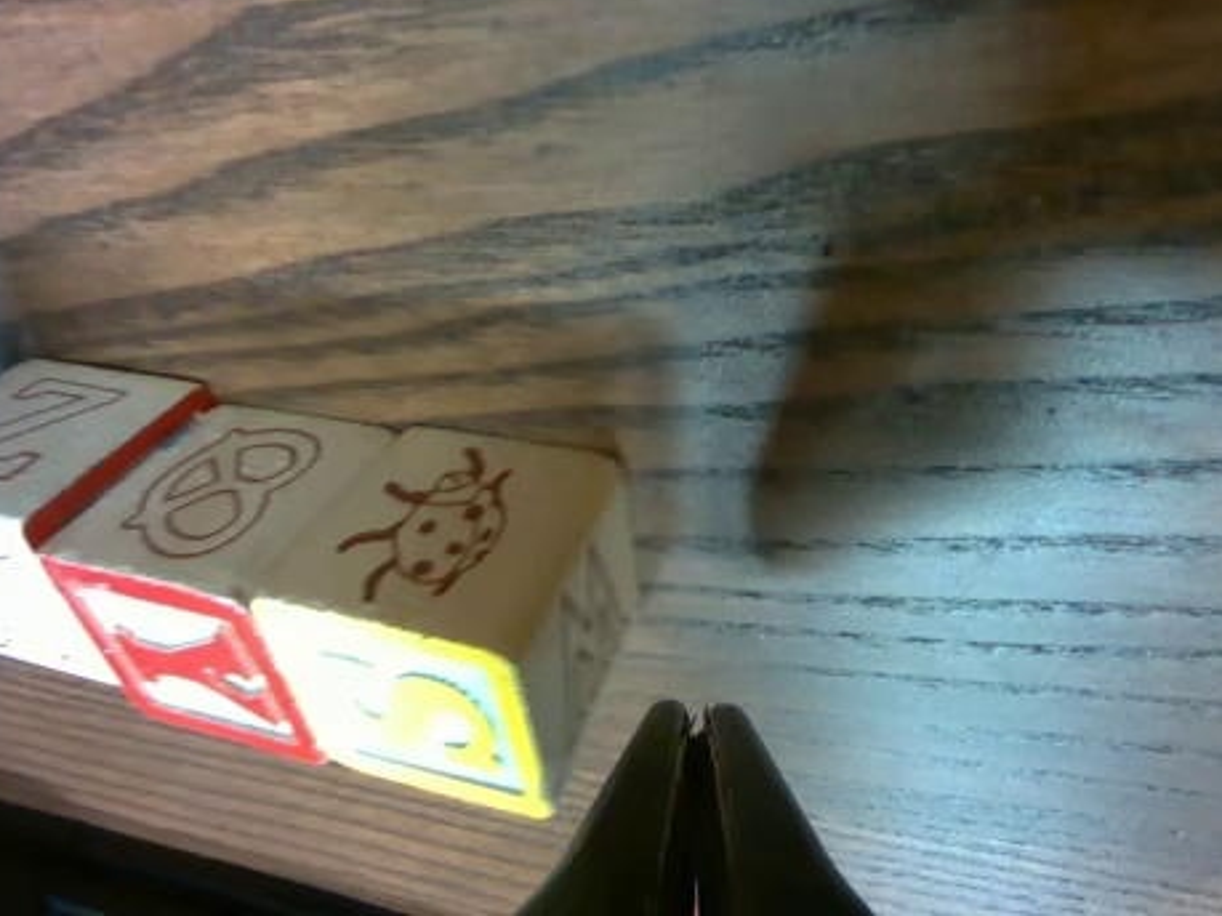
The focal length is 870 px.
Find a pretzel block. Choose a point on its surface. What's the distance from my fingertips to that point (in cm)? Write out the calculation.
Where the fingertips would meet: at (690, 750), depth ≈ 9.5 cm
Pretzel block: at (158, 557), depth ≈ 9.3 cm
Forward = object depth - fingertip depth = 9.3 - 9.5 = -0.2 cm
Right of the fingertips ≈ -5.7 cm
Down from the fingertips ≈ -2.1 cm
Straight-line distance = √(forward² + right² + down²) = √((-0.2)² + (-5.7)² + (-2.1)²) = 6.1 cm
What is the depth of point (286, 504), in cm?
9.8
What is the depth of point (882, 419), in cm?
8.8
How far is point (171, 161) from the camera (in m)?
0.095
